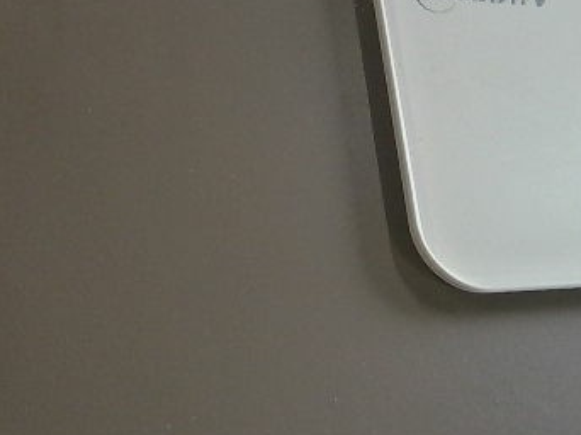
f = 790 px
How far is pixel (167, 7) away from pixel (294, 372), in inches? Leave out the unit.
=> 7.1
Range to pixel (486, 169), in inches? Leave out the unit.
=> 15.7
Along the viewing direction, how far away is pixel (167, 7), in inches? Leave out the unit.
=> 14.8
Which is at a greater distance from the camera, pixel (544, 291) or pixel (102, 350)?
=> pixel (544, 291)
